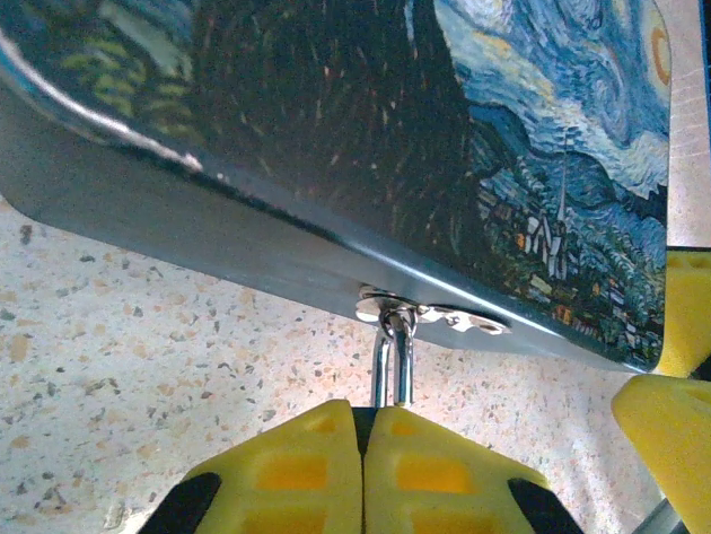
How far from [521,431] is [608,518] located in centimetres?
12.3

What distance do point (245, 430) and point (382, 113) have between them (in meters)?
0.099

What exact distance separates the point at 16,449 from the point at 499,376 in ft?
0.595

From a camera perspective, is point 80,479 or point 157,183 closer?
point 157,183

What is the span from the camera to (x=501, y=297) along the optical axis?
3.25 inches

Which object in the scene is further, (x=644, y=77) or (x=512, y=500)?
(x=644, y=77)

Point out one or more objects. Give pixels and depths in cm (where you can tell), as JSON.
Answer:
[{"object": "silvery clasp", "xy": [431, 316], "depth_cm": 10.0}, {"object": "rectangular blue swirl-painted tin", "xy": [538, 132], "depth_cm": 9.4}, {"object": "small silvery metal padlock", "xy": [392, 360]}]

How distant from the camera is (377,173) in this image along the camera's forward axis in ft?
0.213

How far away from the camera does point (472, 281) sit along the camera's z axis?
77 mm

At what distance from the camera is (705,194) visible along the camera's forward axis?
0.491m

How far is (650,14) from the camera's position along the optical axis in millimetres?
143

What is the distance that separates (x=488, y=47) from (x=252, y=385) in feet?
0.342

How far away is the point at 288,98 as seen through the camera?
0.056 m

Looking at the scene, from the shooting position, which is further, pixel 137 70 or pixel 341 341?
pixel 341 341

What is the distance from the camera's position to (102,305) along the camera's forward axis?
105mm

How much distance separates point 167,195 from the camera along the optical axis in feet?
0.189

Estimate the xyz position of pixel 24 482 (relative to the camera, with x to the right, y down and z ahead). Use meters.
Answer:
(-0.071, 0.046, 0.093)

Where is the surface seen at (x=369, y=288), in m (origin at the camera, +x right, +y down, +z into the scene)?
(0.003, 0.004, 0.091)
